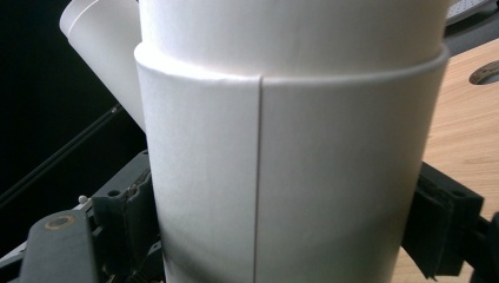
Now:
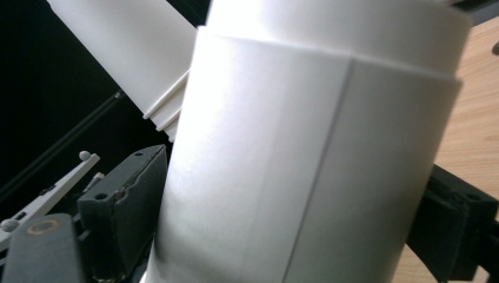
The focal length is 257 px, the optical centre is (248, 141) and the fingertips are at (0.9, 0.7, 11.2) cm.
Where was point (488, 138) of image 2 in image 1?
[467, 162]
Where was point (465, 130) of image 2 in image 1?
[444, 153]
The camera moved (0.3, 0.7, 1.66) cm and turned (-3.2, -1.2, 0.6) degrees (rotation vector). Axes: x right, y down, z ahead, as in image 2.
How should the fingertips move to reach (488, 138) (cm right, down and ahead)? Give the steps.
Same point in image 1: (467, 162)
Lens distortion: small
With the camera's turn undone = (467, 162) rotated by (3.2, 1.2, -0.6) degrees = (476, 145)
Parallax in x = 476 - 488 = -12 px
Pixels from centre = 476 - 248 = 228 px
Depth = (focal length * move right - pixels from centre * move ahead) / parallax = (257 * 0.3 - 228 * 1.66) / (-12) = (77.1 - 378.48) / (-12) = -301.38 / (-12) = 25.1 cm
Right of the camera ~ 23.7 cm
Down from the camera ~ -0.3 cm
Offset = (right, down, depth) - fingertips = (23.7, -0.3, 25.1) - (0.9, 0.7, 11.2) = (22.8, -1.0, 13.9) cm
Between the fingers? no
